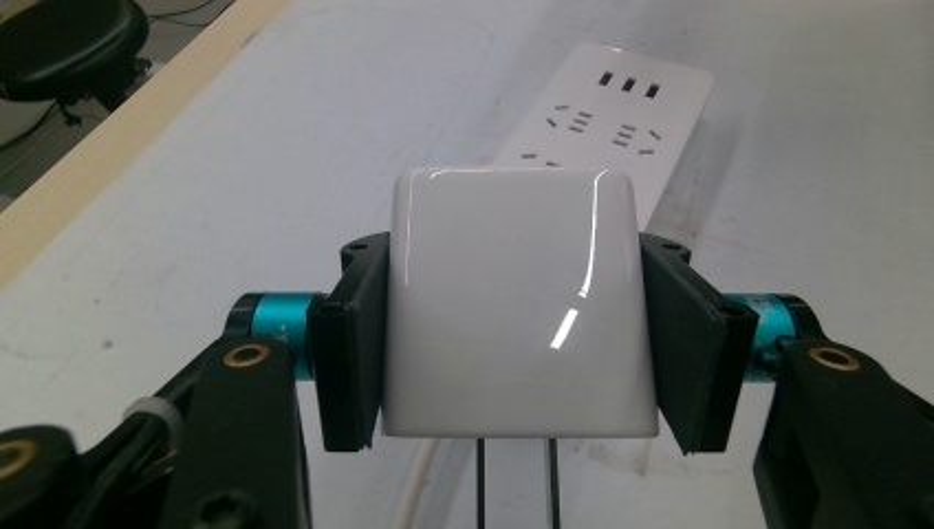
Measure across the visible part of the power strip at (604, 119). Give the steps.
Actual size ~ 8.4 cm
Edge pixels: (544, 93), (679, 152)
Apparent size = sqrt((679 - 544)**2 + (152 - 93)**2) = 147 px
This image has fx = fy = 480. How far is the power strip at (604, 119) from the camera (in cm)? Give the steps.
Depth = focal length * actual size / apparent size = 480 * 8.4 / 147 = 27.4 cm
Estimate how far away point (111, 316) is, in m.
0.262
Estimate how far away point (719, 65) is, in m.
0.323
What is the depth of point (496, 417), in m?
0.087
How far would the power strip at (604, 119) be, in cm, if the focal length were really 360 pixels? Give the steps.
Depth = focal length * actual size / apparent size = 360 * 8.4 / 147 = 20.6 cm
